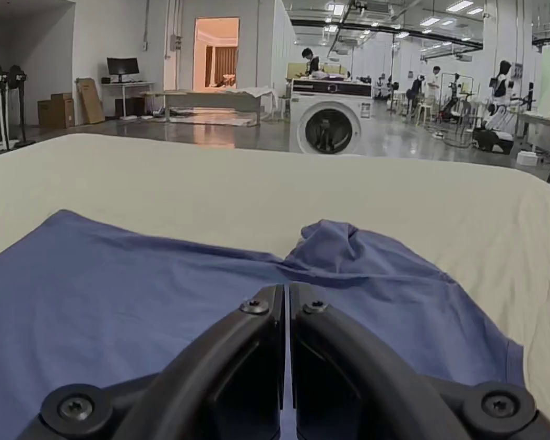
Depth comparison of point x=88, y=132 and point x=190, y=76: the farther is point x=190, y=76.
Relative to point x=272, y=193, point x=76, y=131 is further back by 3.53 meters.
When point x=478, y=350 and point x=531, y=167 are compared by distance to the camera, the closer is point x=478, y=350.
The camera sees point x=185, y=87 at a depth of 6.62 meters.
